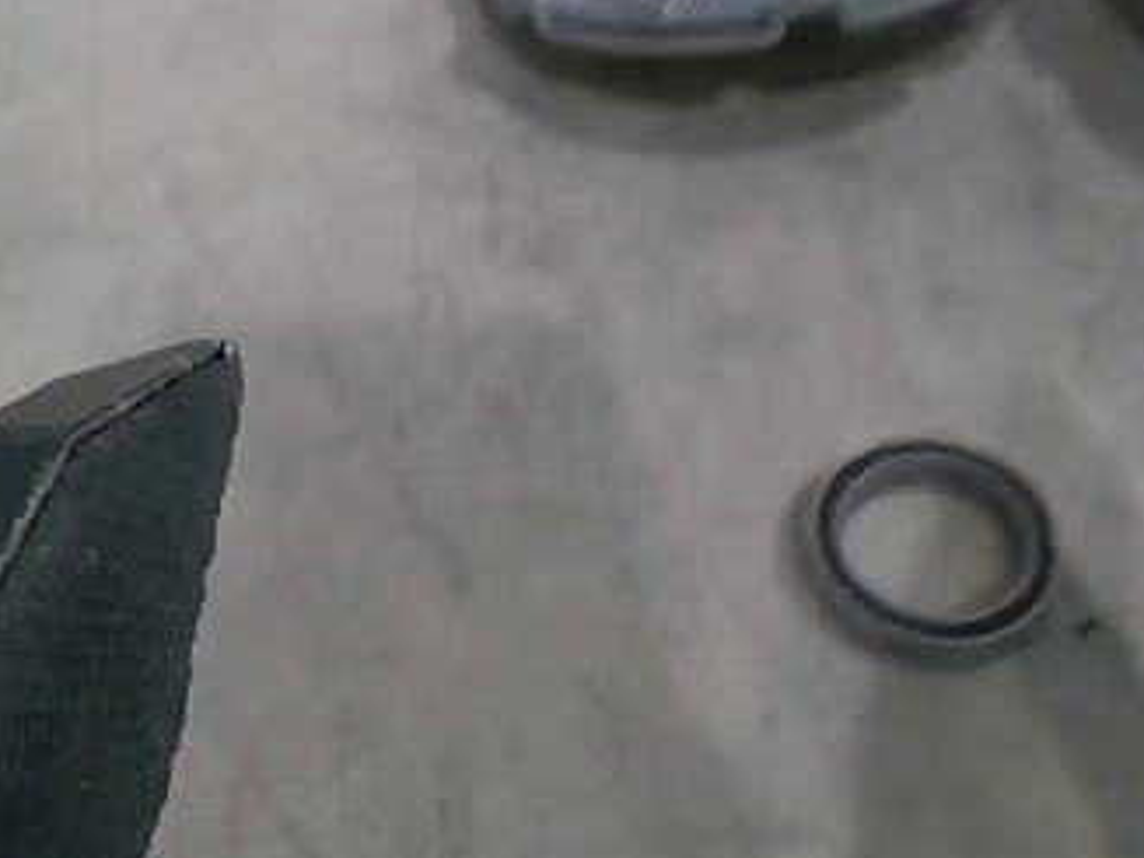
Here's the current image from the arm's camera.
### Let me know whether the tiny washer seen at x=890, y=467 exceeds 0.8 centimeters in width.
Yes.

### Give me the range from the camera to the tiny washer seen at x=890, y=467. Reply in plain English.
About 12.1 centimeters from the camera.

